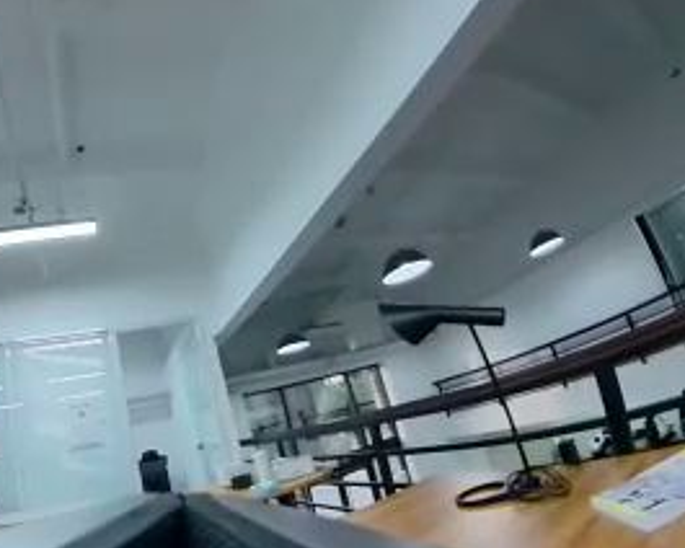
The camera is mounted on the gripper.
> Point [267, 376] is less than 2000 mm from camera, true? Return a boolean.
false
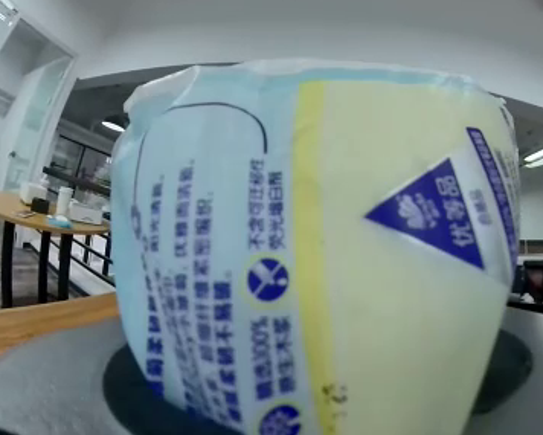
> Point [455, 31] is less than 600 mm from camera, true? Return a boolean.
false
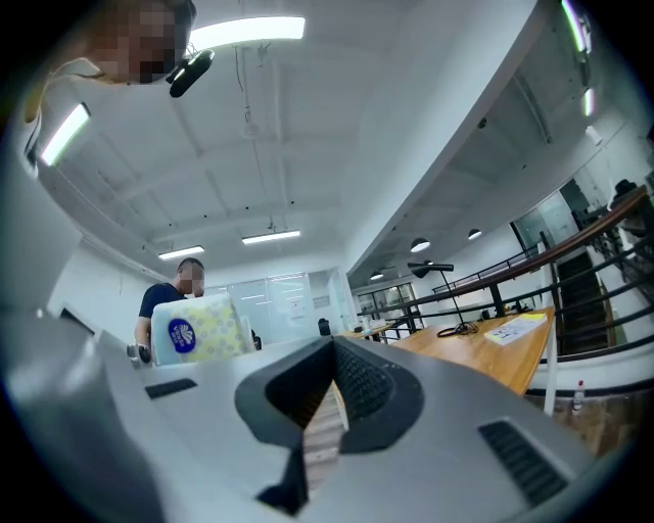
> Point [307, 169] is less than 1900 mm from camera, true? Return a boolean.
false
